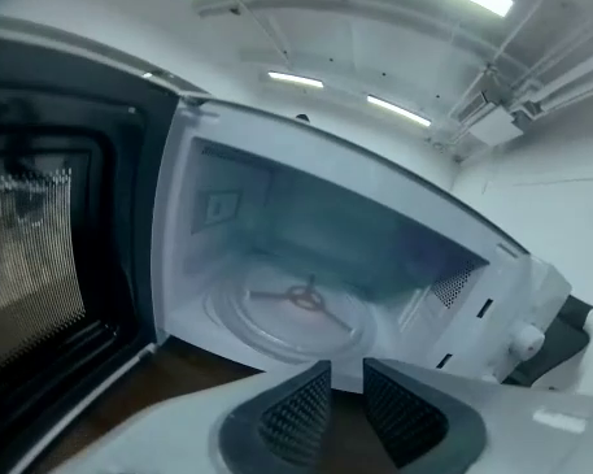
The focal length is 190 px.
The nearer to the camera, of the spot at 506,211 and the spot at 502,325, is the spot at 502,325.
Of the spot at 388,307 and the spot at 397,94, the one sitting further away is the spot at 397,94.
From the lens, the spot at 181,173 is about 6.2 inches away.
